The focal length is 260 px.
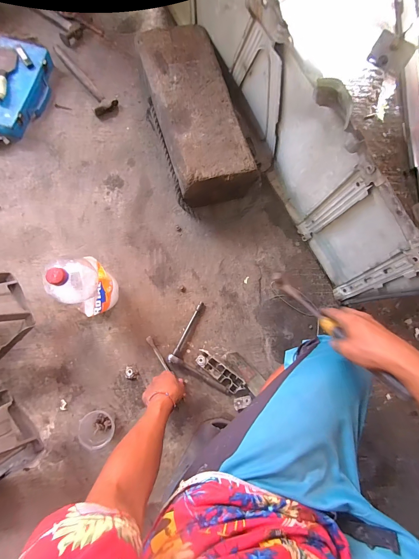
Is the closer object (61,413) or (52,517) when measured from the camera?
(52,517)

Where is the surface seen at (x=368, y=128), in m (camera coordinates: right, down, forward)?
(0.619, -0.588, 1.028)

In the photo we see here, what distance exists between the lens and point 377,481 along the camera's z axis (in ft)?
2.641

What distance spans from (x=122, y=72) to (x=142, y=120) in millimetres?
226

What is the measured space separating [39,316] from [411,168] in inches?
53.43

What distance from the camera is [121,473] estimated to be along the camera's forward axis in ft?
1.184

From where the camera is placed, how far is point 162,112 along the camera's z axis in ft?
2.498

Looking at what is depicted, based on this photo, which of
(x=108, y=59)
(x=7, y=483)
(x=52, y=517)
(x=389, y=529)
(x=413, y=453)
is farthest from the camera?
(x=108, y=59)

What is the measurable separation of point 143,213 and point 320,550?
83.8 cm

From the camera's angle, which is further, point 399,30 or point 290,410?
point 399,30

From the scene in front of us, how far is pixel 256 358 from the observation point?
2.544 ft

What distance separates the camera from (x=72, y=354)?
0.715 m

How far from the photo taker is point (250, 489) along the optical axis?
40.0cm

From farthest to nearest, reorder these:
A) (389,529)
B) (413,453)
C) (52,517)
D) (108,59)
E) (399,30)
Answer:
1. (399,30)
2. (108,59)
3. (413,453)
4. (389,529)
5. (52,517)

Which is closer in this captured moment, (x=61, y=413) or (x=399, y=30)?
(x=61, y=413)

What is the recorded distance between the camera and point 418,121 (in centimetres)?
102.4

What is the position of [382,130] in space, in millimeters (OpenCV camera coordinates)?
(674, -582, 1028)

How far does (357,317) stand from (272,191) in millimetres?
593

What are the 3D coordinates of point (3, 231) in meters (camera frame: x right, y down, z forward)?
(-0.609, -0.141, 0.780)

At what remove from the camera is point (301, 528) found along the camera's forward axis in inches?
15.21

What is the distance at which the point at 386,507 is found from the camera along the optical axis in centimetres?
78.0

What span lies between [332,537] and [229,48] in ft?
3.844

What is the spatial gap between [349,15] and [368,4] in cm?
8.7
